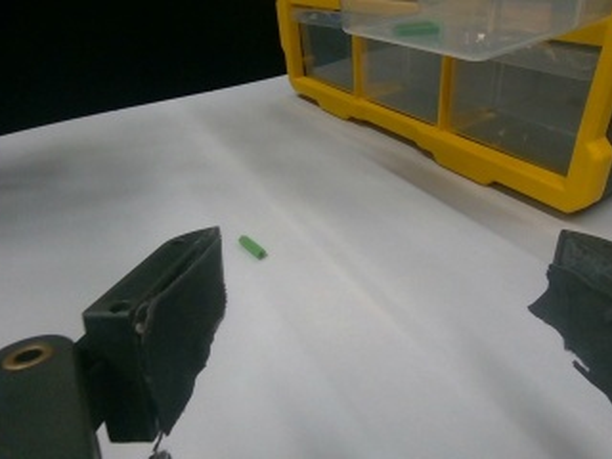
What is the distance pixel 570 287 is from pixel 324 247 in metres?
0.20

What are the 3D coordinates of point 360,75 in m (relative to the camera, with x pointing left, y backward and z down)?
(-0.056, -0.418, -0.157)

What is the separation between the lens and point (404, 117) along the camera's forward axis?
0.38 meters

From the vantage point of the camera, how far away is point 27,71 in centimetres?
81.5

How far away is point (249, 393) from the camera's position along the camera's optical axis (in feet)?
0.62

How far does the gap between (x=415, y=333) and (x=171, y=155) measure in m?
0.32

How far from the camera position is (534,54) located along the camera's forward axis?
240 mm

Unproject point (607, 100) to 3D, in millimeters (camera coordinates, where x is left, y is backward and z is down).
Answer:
(-166, -213, -71)

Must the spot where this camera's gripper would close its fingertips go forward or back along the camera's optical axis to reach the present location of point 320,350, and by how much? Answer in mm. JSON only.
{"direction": "forward", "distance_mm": 93}

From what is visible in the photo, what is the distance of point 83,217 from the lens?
0.35m

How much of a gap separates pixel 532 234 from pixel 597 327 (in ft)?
0.70

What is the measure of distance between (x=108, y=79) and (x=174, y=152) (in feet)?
1.73

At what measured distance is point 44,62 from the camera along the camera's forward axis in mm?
811

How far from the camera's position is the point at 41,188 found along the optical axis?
1.303ft

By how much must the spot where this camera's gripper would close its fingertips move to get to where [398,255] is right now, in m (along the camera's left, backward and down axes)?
(-0.039, -0.144, 0.010)

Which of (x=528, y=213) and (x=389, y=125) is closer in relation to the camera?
(x=528, y=213)

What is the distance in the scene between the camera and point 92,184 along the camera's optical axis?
39.2 cm

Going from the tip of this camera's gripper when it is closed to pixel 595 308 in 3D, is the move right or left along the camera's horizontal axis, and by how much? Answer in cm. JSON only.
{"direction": "right", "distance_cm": 3.0}

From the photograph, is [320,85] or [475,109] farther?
[320,85]

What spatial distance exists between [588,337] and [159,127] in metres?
0.50

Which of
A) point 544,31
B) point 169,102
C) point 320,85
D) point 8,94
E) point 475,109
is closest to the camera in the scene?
point 544,31

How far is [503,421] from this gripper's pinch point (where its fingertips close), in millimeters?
106

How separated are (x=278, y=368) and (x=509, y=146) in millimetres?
225

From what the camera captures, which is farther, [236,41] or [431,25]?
[236,41]

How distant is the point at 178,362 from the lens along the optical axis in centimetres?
8.0

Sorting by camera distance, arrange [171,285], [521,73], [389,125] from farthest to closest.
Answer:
[389,125]
[521,73]
[171,285]

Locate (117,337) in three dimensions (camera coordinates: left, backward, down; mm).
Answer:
(30, -69, 17)
